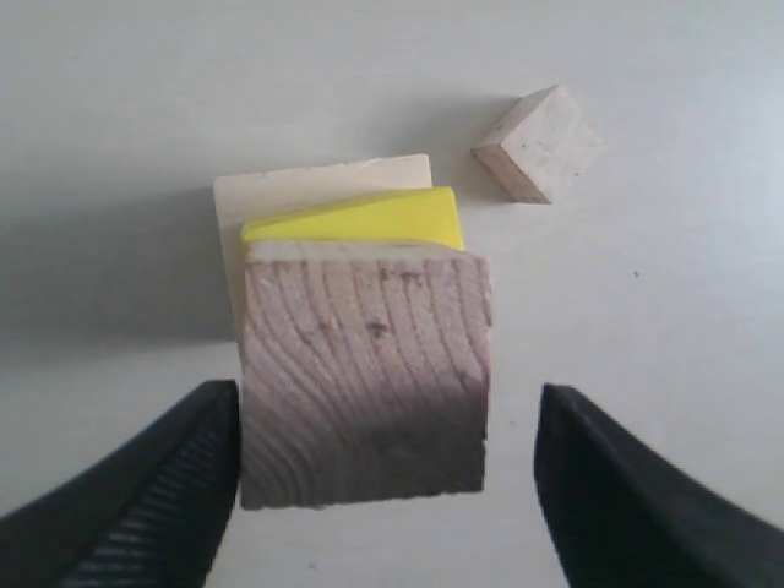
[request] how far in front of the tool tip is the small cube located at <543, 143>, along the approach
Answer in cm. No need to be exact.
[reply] Estimated 18 cm.
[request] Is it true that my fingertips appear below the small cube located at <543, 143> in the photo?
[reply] Yes.
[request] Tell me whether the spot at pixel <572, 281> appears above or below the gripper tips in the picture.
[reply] In the picture, the spot at pixel <572, 281> is above the gripper tips.
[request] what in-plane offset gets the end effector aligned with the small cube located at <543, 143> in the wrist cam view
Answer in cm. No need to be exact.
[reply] Jog 7 cm right and 3 cm up.
